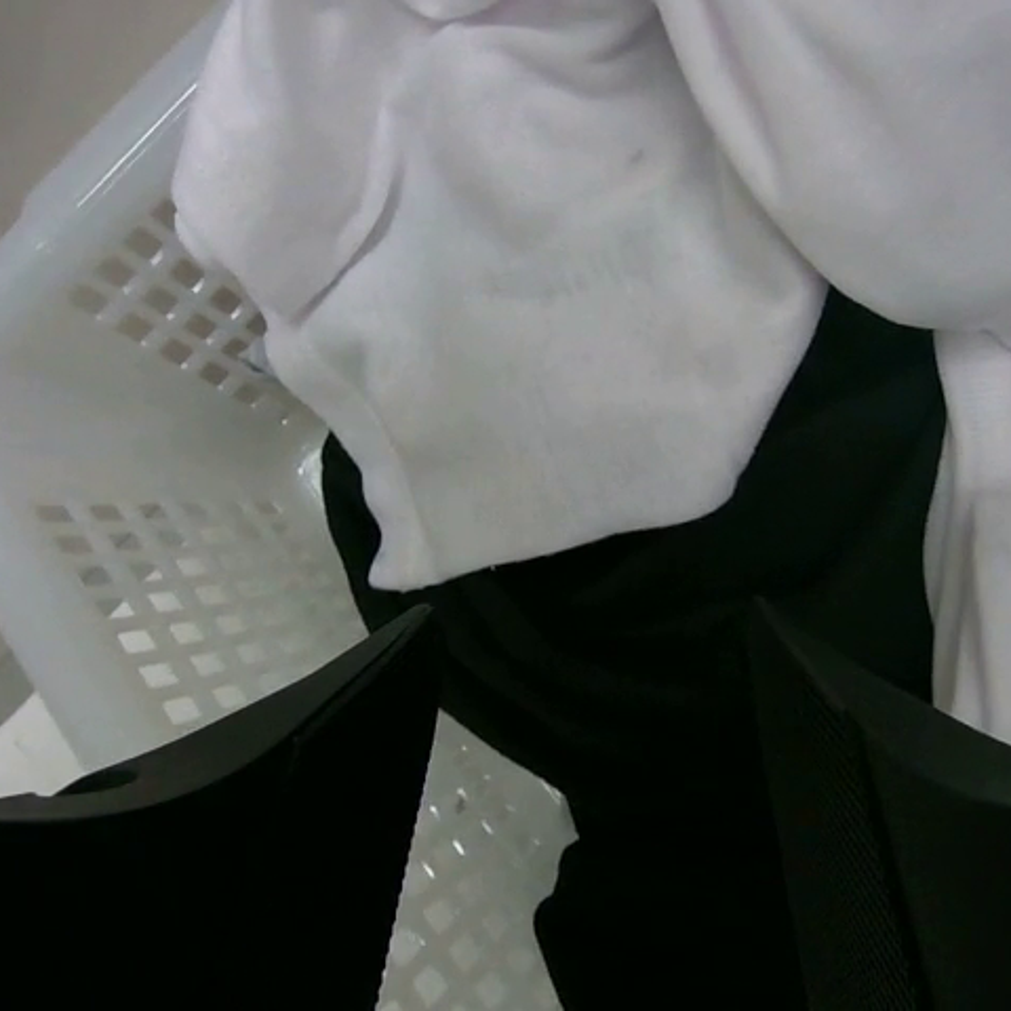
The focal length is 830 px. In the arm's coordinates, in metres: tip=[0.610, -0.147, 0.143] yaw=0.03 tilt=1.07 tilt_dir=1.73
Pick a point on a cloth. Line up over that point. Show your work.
Cloth: pixel (597, 664)
Where the gripper would land: (642, 629)
Error right in the image ≈ -0.013 m
Error up in the image ≈ -0.008 m
Image right, in the arm's axes = (cos(yaw), sin(yaw)) = (cos(0.03), sin(0.03)) = (1.000, 0.030)
Image up, in the arm's axes = (-sin(yaw), cos(yaw)) = (-0.030, 1.000)
Move = error right × image right + error up × image up = -0.013 × (1.000, 0.030) + (-0.008) × (-0.030, 1.000) = (-0.013, -0.008) m
Target = tip + move = (0.610, -0.147) + (-0.013, -0.008) = (0.597, -0.155) m
Distance to move = √((-0.013)² + (-0.008)²) = 0.015 m
Lined up to begin with (within 0.02 m)? 0.015 < 0.02, so yes
